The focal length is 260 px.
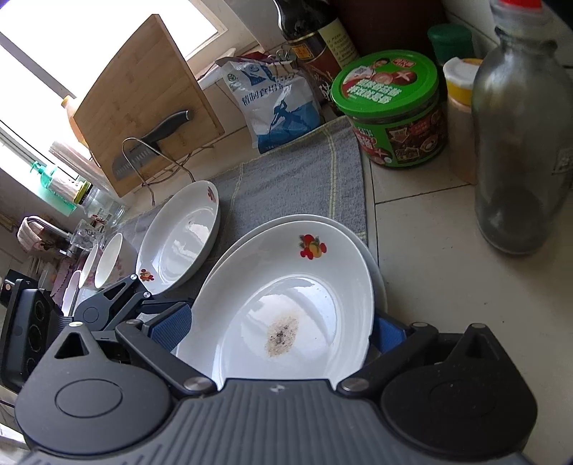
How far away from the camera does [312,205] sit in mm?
272

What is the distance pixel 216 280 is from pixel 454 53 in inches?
11.00

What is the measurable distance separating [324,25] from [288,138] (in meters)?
0.16

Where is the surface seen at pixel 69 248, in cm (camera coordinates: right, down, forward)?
(-82.3, 1.4, 81.1)

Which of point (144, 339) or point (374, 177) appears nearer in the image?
point (144, 339)

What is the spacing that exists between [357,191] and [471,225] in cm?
11.5

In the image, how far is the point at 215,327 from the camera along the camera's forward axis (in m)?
0.21

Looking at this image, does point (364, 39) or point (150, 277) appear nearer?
point (364, 39)

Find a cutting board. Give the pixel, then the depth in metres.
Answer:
(143, 104), 0.379 metres

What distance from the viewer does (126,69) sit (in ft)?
1.11

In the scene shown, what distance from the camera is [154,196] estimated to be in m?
0.57

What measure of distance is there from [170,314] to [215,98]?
17.41 inches

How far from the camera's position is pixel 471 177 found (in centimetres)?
17.5

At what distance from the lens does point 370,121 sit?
0.643 feet

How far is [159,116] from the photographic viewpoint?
386mm

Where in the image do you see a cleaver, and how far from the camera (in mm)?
(150, 143), 412 mm

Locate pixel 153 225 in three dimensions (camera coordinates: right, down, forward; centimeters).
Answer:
(-20.8, -3.3, 41.1)

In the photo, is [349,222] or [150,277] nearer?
[349,222]

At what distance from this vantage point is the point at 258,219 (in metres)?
0.31
